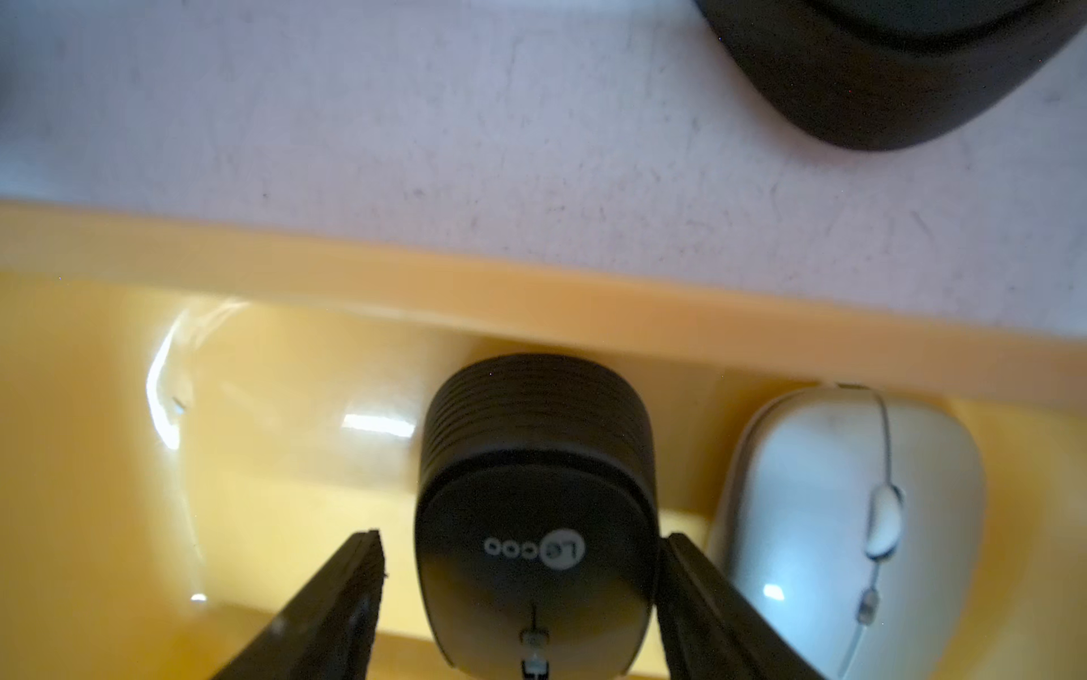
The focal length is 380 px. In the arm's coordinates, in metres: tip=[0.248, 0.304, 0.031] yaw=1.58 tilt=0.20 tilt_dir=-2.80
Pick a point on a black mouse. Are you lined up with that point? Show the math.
Black mouse: at (535, 500)
Spot straight below the gripper: (529, 556)
Error right in the picture ~ 0.002 m
Error up in the picture ~ 0.021 m
Picture right, in the arm's axes = (cos(yaw), sin(yaw)) = (cos(1.58), sin(1.58)) = (-0.009, 1.000)
Picture up, in the arm's axes = (-sin(yaw), cos(yaw)) = (-1.000, -0.009)
Move = error right * picture right + error up * picture up = 0.002 * (-0.009, 1.000) + 0.021 * (-1.000, -0.009) = (-0.021, 0.002) m
Target = tip + move = (0.248, 0.304) + (-0.021, 0.002) = (0.227, 0.306) m
Length of the move = sqrt((-0.021)**2 + 0.002**2) = 0.021 m
Lined up (within 0.02 m)? 0.021 >= 0.02, so no
